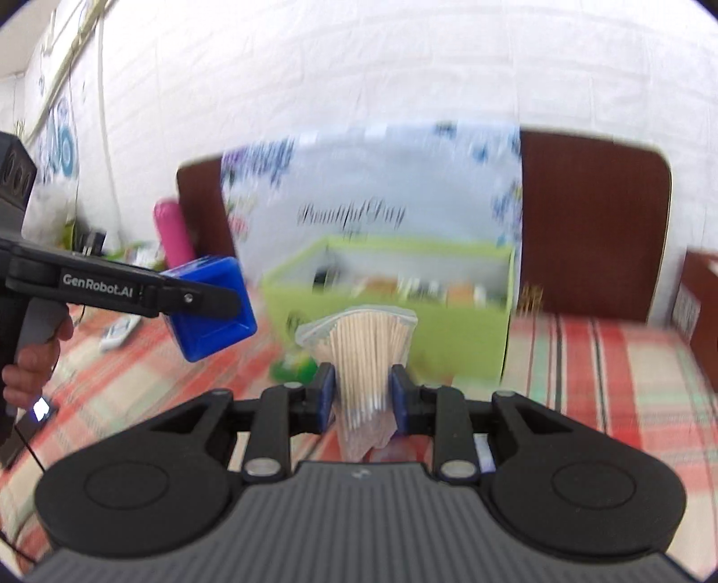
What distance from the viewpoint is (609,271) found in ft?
1.123

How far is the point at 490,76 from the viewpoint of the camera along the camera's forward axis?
330 millimetres

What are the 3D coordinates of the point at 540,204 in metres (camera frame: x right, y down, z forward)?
(0.221, -0.104, 0.354)

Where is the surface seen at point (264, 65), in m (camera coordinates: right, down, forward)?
(-0.154, -0.366, 0.437)

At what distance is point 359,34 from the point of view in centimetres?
36.4

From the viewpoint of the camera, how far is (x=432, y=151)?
0.386 meters

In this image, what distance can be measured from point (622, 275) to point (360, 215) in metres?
0.375

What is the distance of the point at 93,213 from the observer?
2.890 feet

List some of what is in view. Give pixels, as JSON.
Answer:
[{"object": "green box", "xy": [404, 302]}]

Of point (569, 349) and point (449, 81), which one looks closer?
point (569, 349)

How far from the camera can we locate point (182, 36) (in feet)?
1.511

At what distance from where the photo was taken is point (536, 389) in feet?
0.951

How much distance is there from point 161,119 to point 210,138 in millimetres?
184

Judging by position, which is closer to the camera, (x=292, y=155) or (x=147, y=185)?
(x=292, y=155)

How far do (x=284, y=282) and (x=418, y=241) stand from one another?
184 millimetres

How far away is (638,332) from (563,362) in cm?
13.8

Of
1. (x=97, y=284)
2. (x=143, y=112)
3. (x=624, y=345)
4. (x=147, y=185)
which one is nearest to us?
(x=97, y=284)

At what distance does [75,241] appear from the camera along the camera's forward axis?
890 mm
